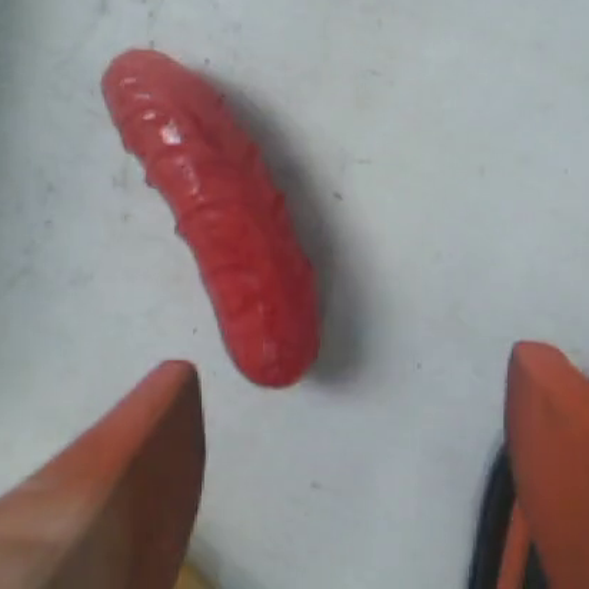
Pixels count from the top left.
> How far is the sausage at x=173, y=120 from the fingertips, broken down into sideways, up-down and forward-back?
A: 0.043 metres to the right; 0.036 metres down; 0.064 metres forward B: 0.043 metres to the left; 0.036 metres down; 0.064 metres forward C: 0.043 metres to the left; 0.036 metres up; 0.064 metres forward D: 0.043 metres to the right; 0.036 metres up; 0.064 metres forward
C
